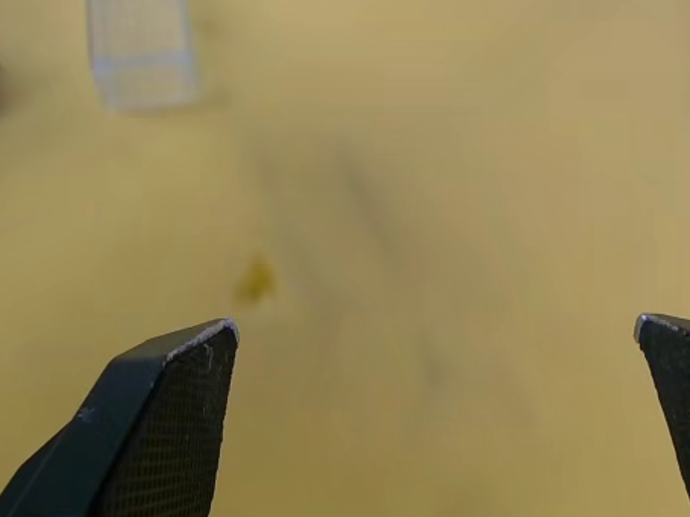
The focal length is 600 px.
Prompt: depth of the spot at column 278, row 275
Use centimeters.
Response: 19.2 centimetres.

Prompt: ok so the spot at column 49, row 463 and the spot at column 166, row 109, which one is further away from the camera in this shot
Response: The spot at column 166, row 109.

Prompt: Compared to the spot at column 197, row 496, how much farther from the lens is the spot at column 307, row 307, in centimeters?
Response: 10.4 centimetres.

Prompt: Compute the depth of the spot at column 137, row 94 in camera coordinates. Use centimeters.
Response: 22.9 centimetres.

